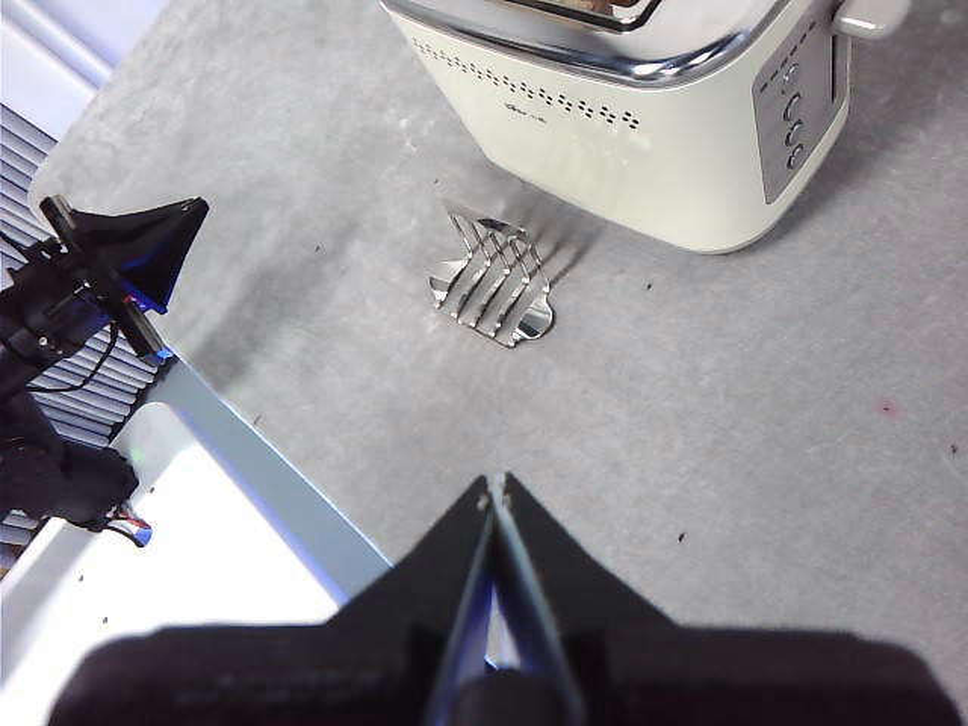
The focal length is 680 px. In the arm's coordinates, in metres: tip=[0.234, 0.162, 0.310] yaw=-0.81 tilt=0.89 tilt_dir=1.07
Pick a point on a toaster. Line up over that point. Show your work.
Toaster: pixel (681, 120)
Spot straight below the gripper: (684, 643)
Offset right in the image ≈ 0.040 m
Offset up in the image ≈ 0.212 m
Image right, in the arm's axes = (cos(yaw), sin(yaw)) = (cos(-0.81), sin(-0.81)) = (0.689, -0.724)
Image up, in the arm's axes = (-sin(yaw), cos(yaw)) = (0.724, 0.689)
Move = offset right * image right + offset up * image up = 0.040 * (0.689, -0.724) + 0.212 * (0.724, 0.689) = (0.181, 0.117) m
Target = tip + move = (0.234, 0.162) + (0.181, 0.117) = (0.415, 0.279) m
Length of the move = sqrt(0.181^2 + 0.117^2) = 0.216 m
Lined up before moving (within 0.02 m)? 0.216 >= 0.02, so no
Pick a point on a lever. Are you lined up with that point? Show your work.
Lever: pixel (879, 26)
Spot straight below the gripper: (684, 643)
Offset right in the image ≈ 0.131 m
Offset up in the image ≈ 0.245 m
Image right, in the arm's axes = (cos(yaw), sin(yaw)) = (cos(-0.81), sin(-0.81)) = (0.689, -0.724)
Image up, in the arm's axes = (-sin(yaw), cos(yaw)) = (0.724, 0.689)
Move = offset right * image right + offset up * image up = 0.131 * (0.689, -0.724) + 0.245 * (0.724, 0.689) = (0.268, 0.074) m
Target = tip + move = (0.234, 0.162) + (0.268, 0.074) = (0.502, 0.236) m
Length of the move = sqrt(0.268^2 + 0.074^2) = 0.278 m
Lined up (within 0.02 m)? 0.278 >= 0.02, so no
